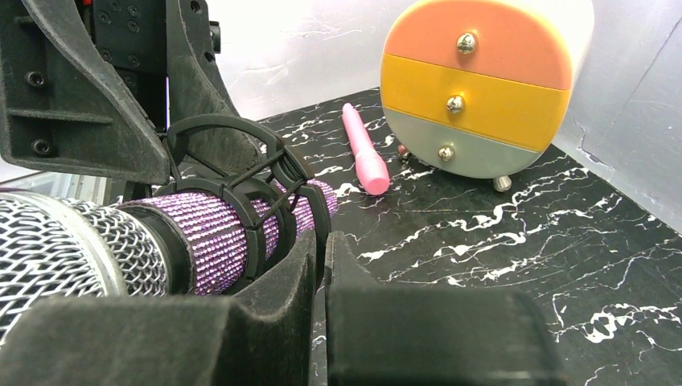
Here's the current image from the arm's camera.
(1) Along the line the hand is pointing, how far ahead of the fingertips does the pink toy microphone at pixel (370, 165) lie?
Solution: 0.270 m.
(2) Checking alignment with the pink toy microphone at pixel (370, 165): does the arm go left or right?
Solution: Right.
